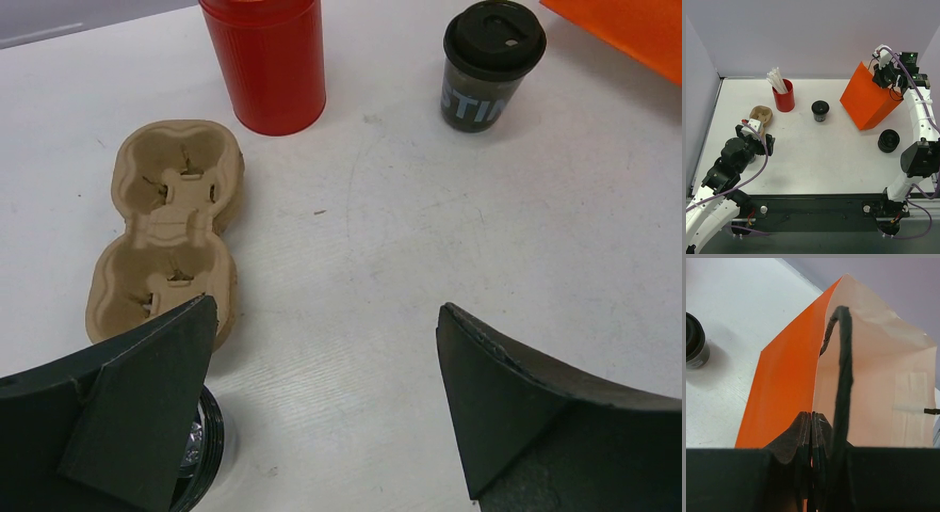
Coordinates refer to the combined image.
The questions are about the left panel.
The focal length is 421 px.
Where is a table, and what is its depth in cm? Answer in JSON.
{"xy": [427, 245], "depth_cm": 39.7}
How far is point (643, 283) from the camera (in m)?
0.377
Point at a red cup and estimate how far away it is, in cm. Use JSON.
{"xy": [266, 59], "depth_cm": 36.5}
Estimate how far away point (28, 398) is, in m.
0.061
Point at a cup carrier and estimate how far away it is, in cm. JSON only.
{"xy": [165, 229], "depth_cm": 33.3}
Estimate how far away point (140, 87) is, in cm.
48.4
